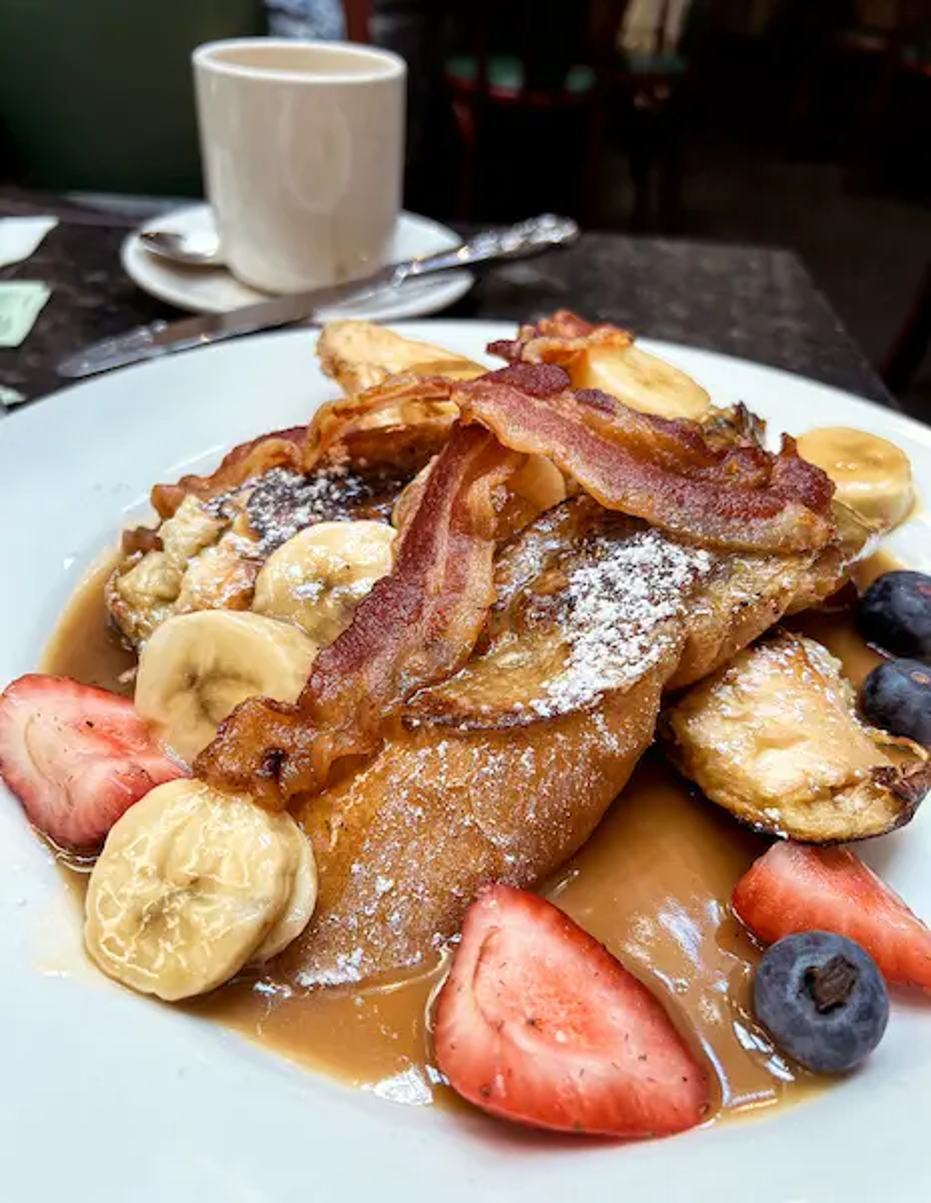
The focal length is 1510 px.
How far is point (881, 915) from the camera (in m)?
0.37
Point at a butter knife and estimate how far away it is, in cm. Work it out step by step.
Location: (316, 301)
Endpoints: (59, 369), (576, 225)
Size in pixels = sqrt((576 - 59)^2 + (369 - 225)^2) = 537 px
True size ≈ 21.2 cm
Depth = focal length * true size / size in pixels = 1510 * 21.2 / 537 = 59.6 cm
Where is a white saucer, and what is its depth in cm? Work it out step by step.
Location: (233, 293)
Endpoints: (125, 265), (474, 277)
Size in pixels = sqrt((474 - 125)^2 + (277 - 265)^2) = 349 px
True size ≈ 14.6 cm
Depth = focal length * true size / size in pixels = 1510 * 14.6 / 349 = 63.2 cm
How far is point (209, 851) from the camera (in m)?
0.36
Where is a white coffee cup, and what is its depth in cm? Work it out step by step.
Location: (301, 157)
Endpoints: (285, 41), (318, 285)
Size in pixels = sqrt((318 - 285)^2 + (285 - 41)^2) = 246 px
True size ≈ 9.9 cm
Depth = focal length * true size / size in pixels = 1510 * 9.9 / 246 = 60.8 cm
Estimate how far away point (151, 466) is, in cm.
50.0
